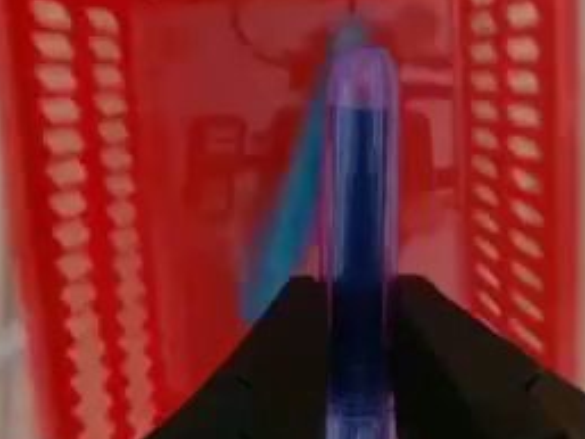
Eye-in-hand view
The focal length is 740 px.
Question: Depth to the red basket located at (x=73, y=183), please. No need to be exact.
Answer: ~0.17 meters

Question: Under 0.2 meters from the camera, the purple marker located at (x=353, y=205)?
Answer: yes

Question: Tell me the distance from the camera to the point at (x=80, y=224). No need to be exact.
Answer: ~0.17 meters

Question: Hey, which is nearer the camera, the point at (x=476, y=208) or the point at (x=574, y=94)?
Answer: the point at (x=574, y=94)

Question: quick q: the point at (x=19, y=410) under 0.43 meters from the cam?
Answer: yes

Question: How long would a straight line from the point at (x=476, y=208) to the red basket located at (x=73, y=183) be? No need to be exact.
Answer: ~0.10 meters

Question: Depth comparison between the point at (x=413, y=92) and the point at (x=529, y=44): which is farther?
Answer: the point at (x=413, y=92)

